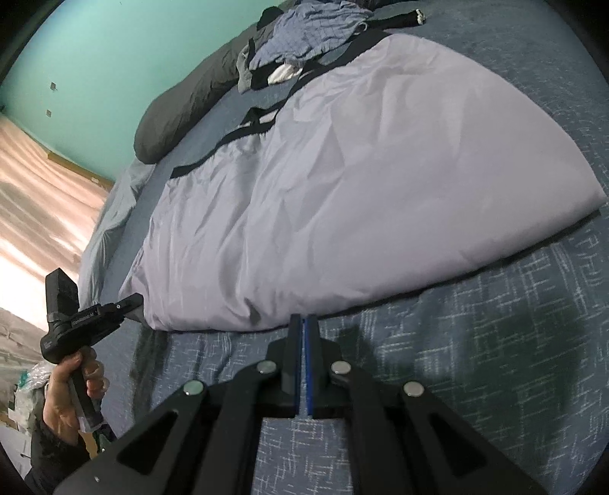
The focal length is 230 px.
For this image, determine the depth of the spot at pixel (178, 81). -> 82.0 cm
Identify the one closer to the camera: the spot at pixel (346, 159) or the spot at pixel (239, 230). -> the spot at pixel (346, 159)
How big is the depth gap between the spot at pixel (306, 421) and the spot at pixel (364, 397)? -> 6.2 cm
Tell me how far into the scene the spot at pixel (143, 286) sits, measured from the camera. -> 27.6 cm
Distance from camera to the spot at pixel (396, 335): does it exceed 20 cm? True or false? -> false
